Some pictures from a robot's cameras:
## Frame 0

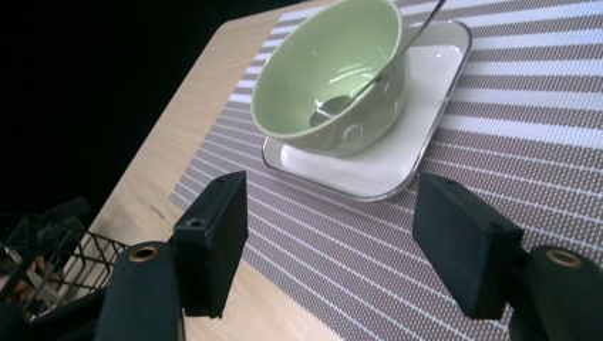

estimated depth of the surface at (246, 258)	10.5 inches.
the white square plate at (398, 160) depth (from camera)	8.6 inches.
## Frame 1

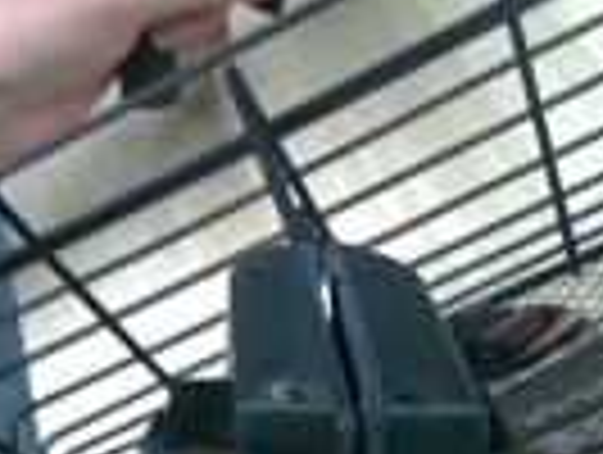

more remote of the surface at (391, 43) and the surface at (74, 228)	The surface at (391, 43).
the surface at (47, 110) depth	13.6 inches.
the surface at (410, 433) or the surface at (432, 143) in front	The surface at (410, 433).
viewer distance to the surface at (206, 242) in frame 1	14.4 inches.
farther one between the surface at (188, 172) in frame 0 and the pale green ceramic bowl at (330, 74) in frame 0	The surface at (188, 172) in frame 0.
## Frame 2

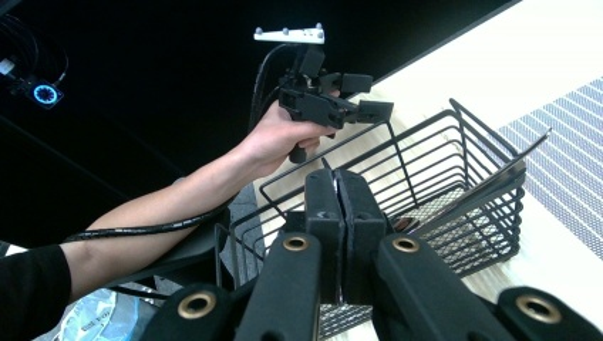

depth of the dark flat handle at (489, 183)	7.3 inches.
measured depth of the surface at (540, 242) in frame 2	10.5 inches.
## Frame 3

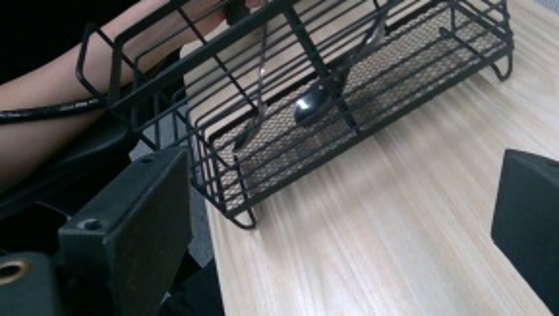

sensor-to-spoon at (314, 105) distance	11.0 inches.
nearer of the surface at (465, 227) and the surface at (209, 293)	The surface at (465, 227).
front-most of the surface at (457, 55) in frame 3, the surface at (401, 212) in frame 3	The surface at (401, 212) in frame 3.
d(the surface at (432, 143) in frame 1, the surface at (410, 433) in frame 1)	11.3 inches.
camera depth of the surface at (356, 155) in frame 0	9.6 inches.
